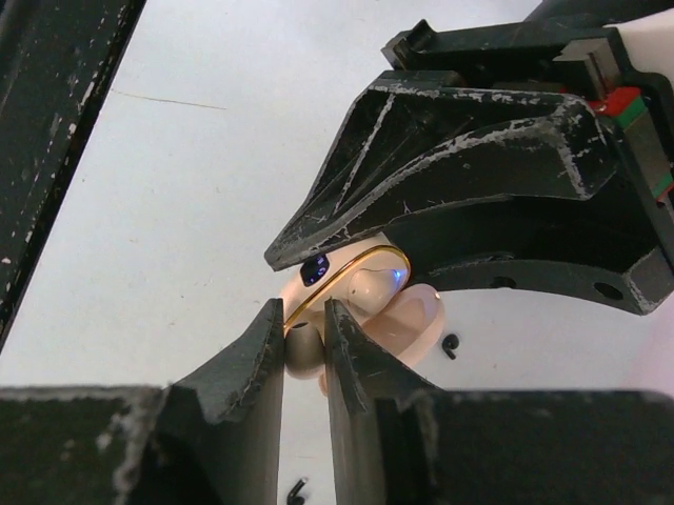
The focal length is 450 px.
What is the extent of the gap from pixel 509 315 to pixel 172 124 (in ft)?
1.28

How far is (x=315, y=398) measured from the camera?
0.42 m

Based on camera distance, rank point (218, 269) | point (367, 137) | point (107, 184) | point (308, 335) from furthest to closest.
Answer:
point (218, 269)
point (107, 184)
point (367, 137)
point (308, 335)

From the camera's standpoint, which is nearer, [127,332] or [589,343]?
[127,332]

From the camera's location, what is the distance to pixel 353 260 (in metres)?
0.15

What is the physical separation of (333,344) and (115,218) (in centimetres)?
24.6

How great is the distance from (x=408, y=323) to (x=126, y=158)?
0.23 meters

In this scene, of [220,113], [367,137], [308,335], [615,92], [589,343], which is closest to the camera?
[615,92]

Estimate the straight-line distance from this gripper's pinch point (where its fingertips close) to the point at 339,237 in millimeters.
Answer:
27

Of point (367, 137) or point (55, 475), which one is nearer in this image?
point (55, 475)

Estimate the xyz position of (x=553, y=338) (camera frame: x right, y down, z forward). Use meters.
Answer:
(0.253, 0.101, 0.547)

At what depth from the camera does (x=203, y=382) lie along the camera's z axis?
3.07 inches

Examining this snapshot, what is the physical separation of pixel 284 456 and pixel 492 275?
336 mm

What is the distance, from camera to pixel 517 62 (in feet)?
0.41

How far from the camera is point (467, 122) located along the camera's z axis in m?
0.13

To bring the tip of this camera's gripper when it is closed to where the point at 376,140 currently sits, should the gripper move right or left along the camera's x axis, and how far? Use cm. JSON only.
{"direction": "right", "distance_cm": 2.4}

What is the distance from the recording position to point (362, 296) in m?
0.15

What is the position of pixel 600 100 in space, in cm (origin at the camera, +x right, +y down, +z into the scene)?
(5.8, -3.4, 10.4)

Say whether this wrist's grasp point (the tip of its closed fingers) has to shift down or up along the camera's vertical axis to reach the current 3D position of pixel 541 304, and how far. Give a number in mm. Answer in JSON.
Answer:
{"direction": "down", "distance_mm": 41}

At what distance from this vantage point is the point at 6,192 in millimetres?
268

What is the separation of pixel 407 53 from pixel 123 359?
29.0cm

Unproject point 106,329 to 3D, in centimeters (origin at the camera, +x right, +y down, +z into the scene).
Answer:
(-16.8, 5.6, 31.8)

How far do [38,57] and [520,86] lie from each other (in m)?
0.27

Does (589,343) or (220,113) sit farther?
(589,343)

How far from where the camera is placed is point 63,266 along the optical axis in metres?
0.29

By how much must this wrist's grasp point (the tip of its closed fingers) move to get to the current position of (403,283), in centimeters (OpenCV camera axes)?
(3.3, -0.7, 0.7)

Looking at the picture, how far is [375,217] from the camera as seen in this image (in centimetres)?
14.7
